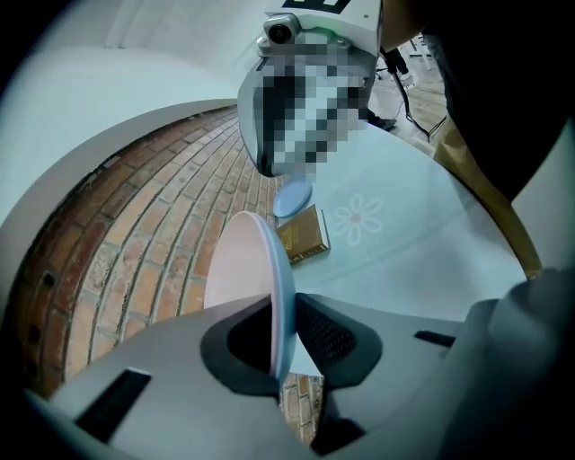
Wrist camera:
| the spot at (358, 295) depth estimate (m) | 0.298 |
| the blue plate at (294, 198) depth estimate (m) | 0.697 |
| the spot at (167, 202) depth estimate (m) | 0.357 |
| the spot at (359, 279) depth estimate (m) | 0.312 |
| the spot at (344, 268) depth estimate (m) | 0.357 |
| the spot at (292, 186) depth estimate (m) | 0.744 |
